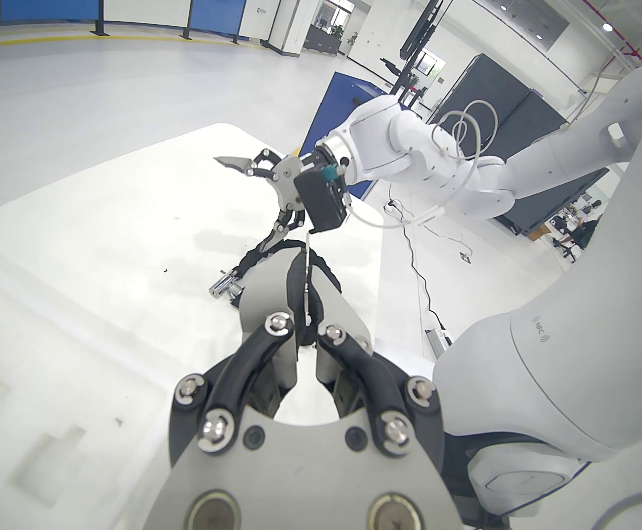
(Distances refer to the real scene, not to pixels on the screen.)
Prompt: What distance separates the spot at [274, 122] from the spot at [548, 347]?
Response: 2901 mm.

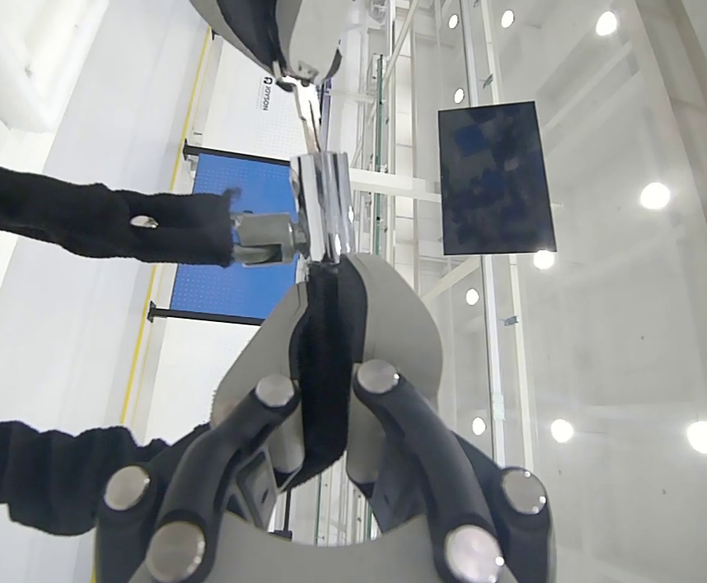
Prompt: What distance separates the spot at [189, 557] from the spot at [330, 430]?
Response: 51 mm.

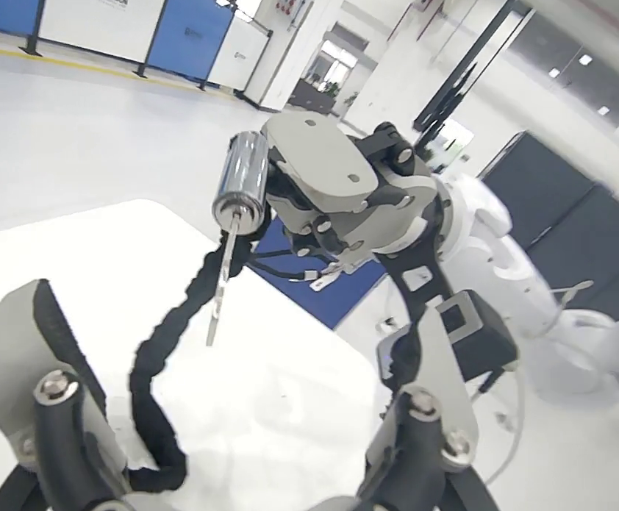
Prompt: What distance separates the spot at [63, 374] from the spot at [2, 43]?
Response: 3894 mm.

